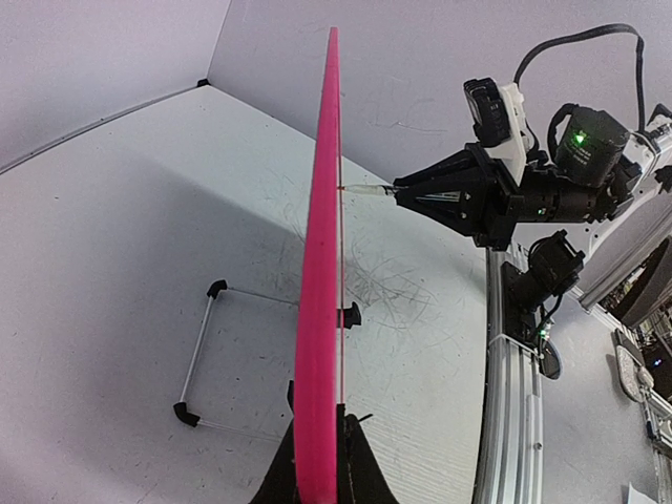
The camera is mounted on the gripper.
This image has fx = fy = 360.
estimated depth of the spot at [134, 111]:
54.9 cm
depth to the spot at [108, 408]:
24.3 cm
spatial distance the spot at [286, 148] to the spot at [24, 228]:
46.2 cm
point-to-point distance the spot at [150, 426]–the spot at [108, 408]:
4.0 cm
the spot at [150, 426] z distance from camera:
25.0 cm
the spot at [286, 148] depth (from camera):
64.7 cm
